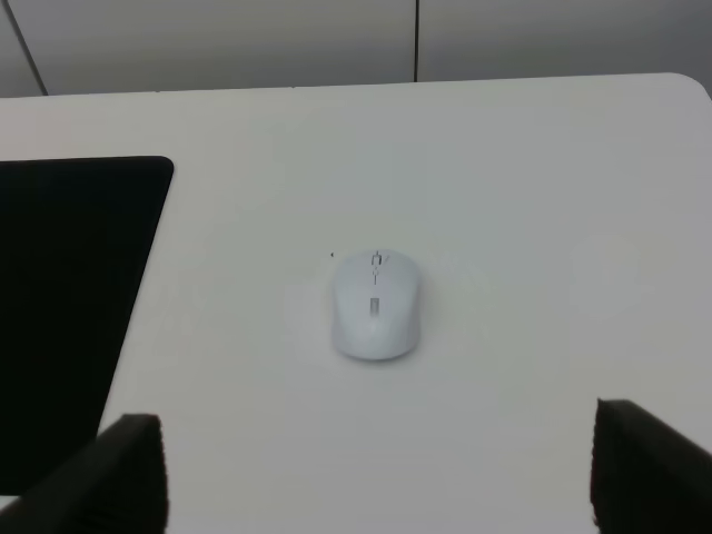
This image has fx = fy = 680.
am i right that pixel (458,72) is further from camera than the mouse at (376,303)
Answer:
yes
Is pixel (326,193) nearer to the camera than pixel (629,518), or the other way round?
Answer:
pixel (629,518)
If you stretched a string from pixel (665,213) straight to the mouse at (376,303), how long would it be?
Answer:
about 24.7 cm
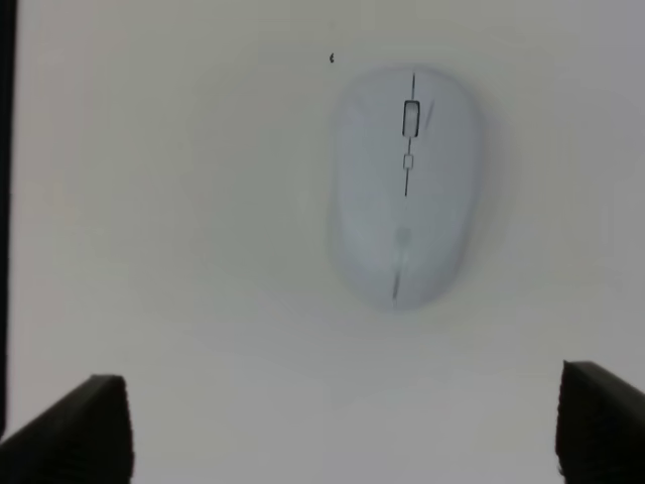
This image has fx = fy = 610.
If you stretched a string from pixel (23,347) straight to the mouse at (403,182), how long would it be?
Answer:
about 19.0 cm
